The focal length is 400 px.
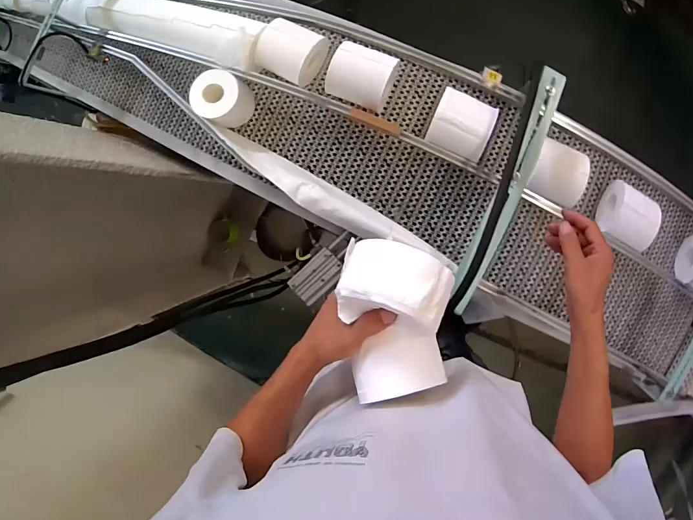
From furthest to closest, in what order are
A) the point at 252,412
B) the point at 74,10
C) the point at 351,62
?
the point at 74,10 → the point at 351,62 → the point at 252,412

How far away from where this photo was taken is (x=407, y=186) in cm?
76.7

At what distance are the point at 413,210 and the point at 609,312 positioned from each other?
50.6 centimetres

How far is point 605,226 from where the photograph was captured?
64.8 cm

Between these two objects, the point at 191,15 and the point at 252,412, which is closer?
the point at 252,412

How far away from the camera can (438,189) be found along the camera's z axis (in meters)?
0.758

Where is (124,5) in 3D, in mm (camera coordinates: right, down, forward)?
(-524, -595, 695)

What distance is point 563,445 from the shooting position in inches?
16.01

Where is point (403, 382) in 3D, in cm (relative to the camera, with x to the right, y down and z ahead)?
(6.3, 13.3, 41.6)

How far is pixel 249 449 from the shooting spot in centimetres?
42.8

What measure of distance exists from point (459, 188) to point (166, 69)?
733mm

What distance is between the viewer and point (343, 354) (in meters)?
0.429

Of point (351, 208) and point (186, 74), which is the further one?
point (186, 74)

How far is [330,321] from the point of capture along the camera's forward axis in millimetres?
435

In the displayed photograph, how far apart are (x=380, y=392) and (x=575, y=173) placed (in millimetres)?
493

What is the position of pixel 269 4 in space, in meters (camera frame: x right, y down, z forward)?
(-0.162, -0.557, 0.733)

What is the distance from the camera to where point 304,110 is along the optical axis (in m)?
0.771

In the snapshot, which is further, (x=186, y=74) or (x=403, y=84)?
(x=186, y=74)

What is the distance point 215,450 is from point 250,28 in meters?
0.699

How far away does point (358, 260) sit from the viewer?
1.269ft

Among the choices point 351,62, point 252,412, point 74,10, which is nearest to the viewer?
point 252,412

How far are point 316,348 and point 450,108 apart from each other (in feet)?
1.485

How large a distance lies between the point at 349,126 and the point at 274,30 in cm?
24.1
